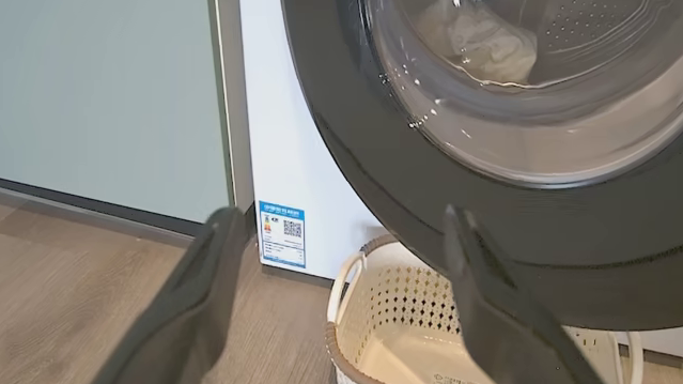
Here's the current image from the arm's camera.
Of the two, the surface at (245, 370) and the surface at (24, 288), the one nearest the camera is the surface at (245, 370).
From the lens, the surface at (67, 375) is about 706mm away.
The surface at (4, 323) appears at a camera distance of 775mm.
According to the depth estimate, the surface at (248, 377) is 688mm from the camera.
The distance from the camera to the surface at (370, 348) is 701mm.
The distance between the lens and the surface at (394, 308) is 714mm.
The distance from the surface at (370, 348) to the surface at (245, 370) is 164mm.
